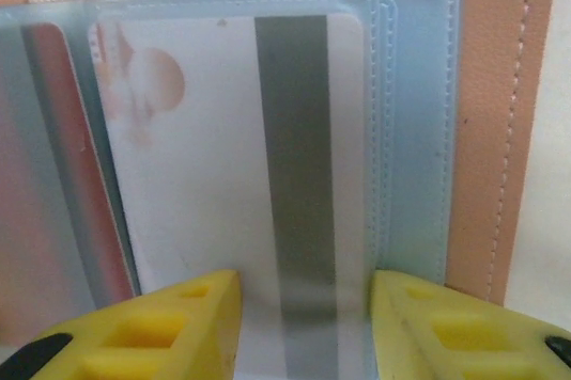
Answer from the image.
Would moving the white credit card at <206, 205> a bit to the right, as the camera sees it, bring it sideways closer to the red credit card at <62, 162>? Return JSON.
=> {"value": "no"}
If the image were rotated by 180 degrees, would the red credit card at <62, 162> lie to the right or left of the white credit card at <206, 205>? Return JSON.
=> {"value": "right"}
